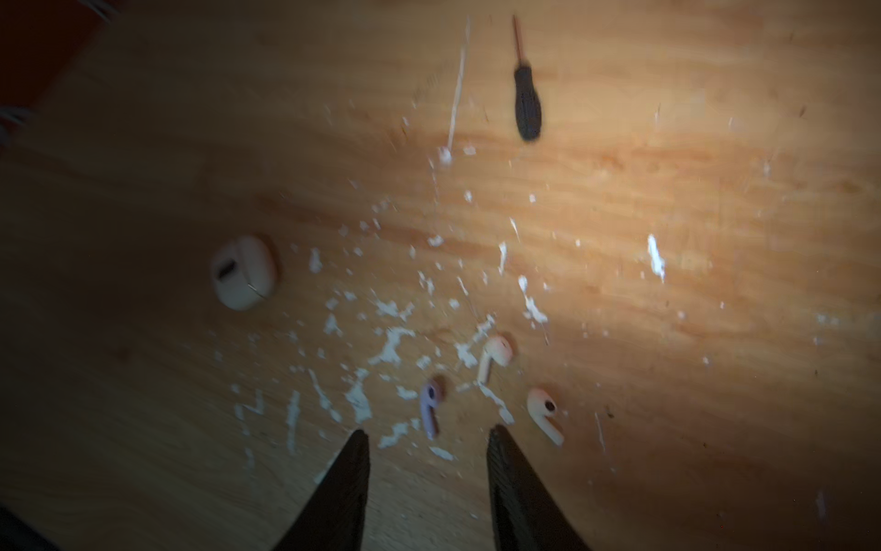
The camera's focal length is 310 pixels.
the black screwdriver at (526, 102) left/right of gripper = Right.
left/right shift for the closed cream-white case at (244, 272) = 5.5 in to the left.
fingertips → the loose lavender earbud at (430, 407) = 4.5 in.
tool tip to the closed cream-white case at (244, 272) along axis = 5.9 in.
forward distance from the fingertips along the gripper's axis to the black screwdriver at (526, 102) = 9.1 in.
